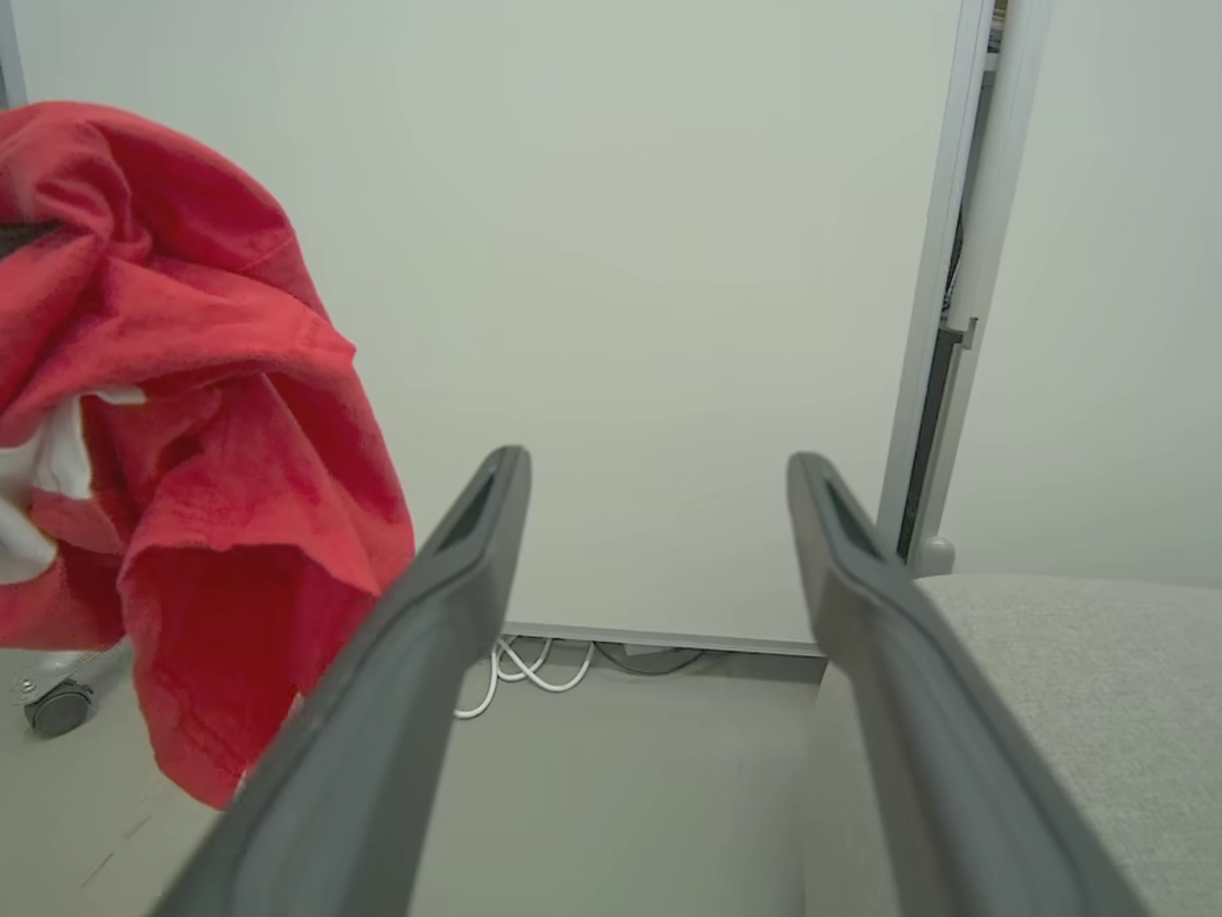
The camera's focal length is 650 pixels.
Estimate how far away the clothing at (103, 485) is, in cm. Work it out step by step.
True span ≈ 14.2 cm
Edge pixels: (7, 645), (275, 203)
Span in the image = √((275 − 7)² + (645 − 203)²) = 517 px
Depth = focal length × true span ÷ span in the image = 650 × 14.2 ÷ 517 = 17.9 cm
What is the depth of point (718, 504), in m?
0.78
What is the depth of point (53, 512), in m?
0.16
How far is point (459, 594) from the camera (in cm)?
8.0
